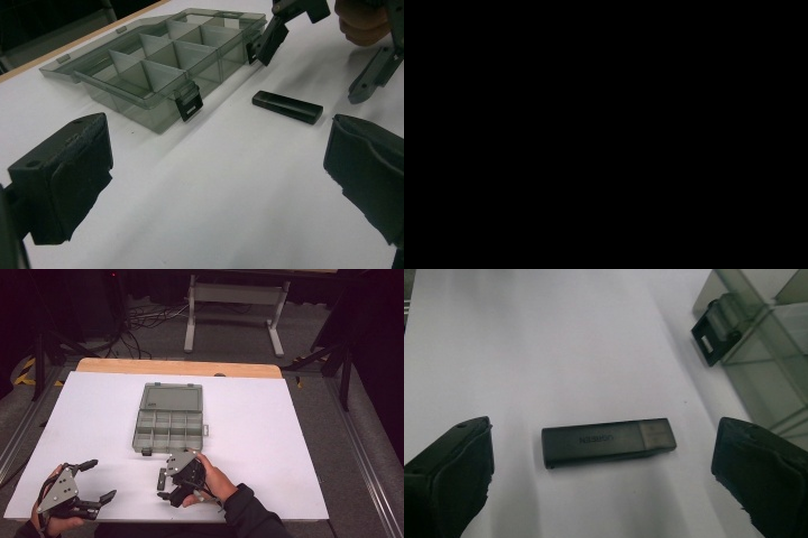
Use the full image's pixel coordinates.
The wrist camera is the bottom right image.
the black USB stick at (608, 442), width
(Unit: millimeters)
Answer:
16 millimeters
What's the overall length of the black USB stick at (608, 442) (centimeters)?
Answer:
6 centimeters
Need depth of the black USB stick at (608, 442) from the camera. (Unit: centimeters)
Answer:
12 centimeters
